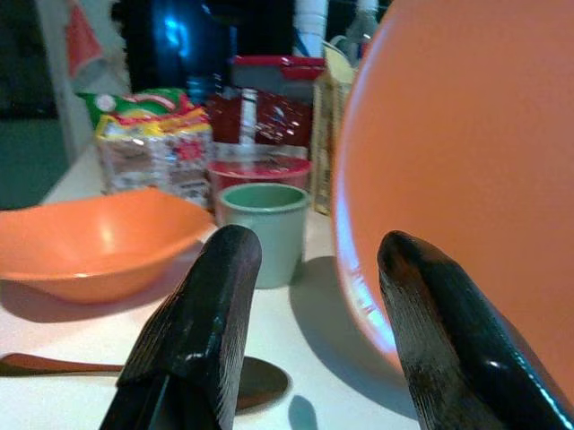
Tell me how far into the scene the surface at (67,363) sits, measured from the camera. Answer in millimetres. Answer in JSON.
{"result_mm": 247}
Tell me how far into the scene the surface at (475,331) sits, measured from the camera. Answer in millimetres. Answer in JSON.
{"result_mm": 61}
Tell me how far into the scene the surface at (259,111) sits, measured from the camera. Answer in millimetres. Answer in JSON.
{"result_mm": 513}
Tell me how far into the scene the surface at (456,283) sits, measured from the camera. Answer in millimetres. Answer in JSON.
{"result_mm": 69}
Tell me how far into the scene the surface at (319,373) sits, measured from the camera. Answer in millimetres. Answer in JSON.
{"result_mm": 245}
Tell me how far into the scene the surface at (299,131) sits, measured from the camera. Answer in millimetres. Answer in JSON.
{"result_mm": 526}
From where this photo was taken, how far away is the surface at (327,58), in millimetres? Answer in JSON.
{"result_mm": 466}
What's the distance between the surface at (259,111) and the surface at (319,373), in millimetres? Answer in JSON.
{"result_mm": 373}
